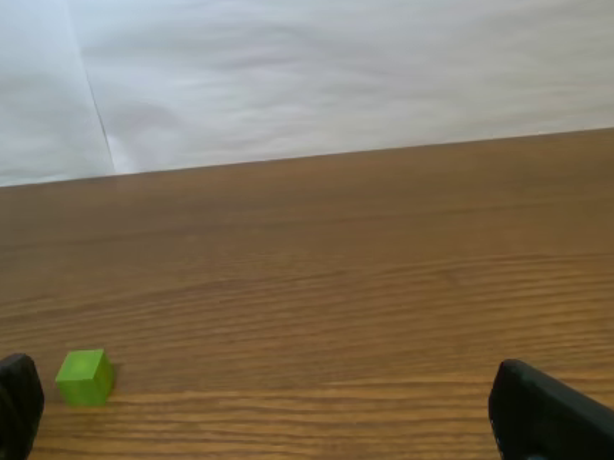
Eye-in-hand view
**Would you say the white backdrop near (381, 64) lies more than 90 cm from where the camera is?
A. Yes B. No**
B

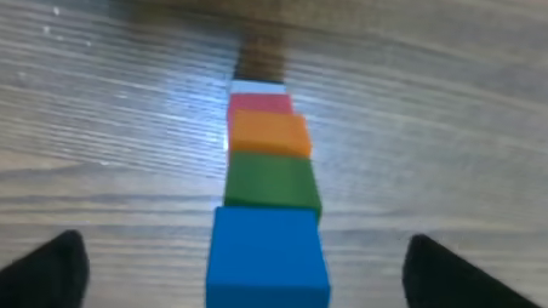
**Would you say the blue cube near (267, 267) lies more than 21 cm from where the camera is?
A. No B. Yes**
A

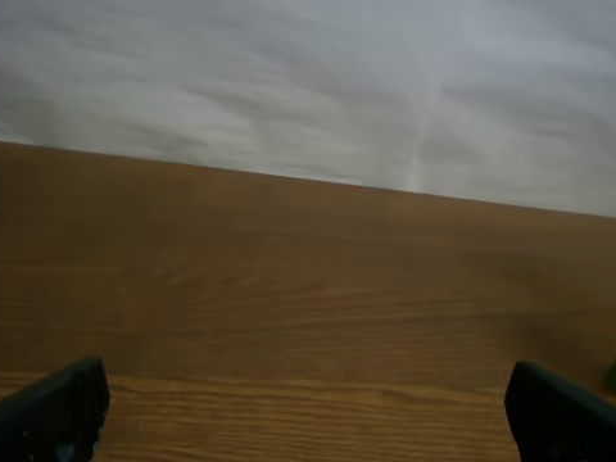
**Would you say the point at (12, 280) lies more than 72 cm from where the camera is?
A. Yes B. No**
B

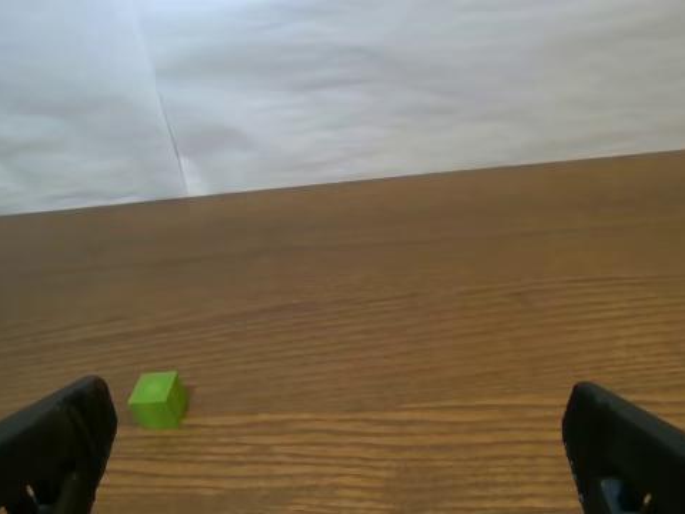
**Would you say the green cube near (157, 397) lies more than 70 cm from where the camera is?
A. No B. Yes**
A

